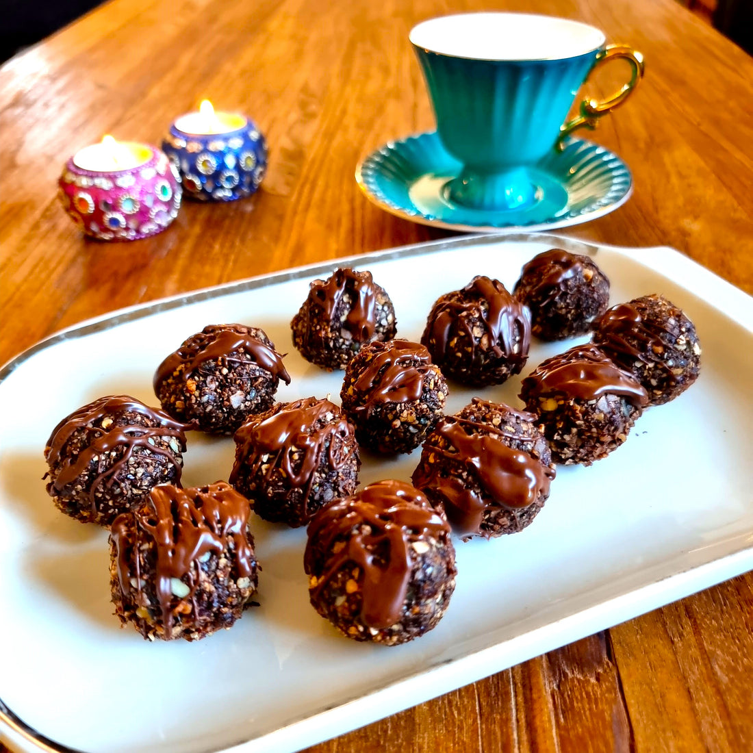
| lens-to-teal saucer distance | 0.512 meters |
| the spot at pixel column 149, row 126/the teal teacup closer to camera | The teal teacup |
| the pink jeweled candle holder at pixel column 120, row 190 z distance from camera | 0.467 meters |
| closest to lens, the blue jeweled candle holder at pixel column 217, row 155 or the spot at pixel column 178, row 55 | The blue jeweled candle holder at pixel column 217, row 155 |
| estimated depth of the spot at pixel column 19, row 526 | 0.354 meters |
